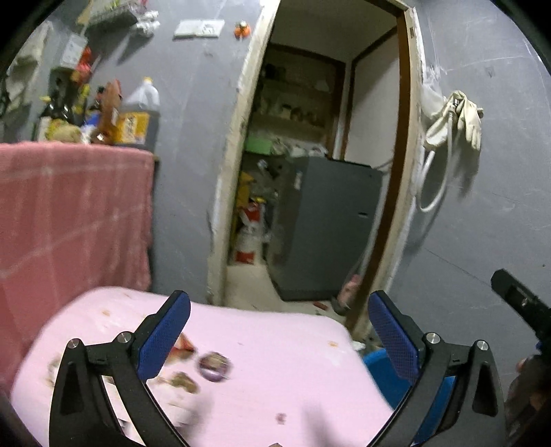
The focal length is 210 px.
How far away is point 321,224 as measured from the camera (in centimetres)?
112.3

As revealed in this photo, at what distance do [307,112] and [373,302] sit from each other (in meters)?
2.08

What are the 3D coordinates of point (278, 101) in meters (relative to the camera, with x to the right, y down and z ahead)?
(0.010, -1.232, 1.728)

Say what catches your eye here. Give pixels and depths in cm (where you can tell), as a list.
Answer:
- open doorway (310,155)
- brownish crumpled scrap (183,382): 17.4 cm
- large jug (139,113): 44.9 cm
- white looped hose (434,186): 70.5 cm
- reddish wrapper (184,346): 21.4 cm
- pink checked cloth (69,213)

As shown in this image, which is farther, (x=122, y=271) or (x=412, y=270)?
(x=412, y=270)

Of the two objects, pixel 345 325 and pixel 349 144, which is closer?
pixel 345 325

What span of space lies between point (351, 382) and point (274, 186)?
1.54 m

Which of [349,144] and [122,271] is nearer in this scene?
[122,271]

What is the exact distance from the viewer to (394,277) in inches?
33.39

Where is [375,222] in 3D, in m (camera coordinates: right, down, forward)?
(0.601, -0.059, 1.198)

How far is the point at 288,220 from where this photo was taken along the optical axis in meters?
1.23

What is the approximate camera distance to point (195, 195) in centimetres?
63.2

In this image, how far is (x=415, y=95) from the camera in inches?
25.43

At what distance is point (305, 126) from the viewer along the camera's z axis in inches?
72.13

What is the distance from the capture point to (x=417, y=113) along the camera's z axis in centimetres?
66.2

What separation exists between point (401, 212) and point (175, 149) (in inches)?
35.09

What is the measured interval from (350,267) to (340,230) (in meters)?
0.26

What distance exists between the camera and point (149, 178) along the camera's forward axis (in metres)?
0.51
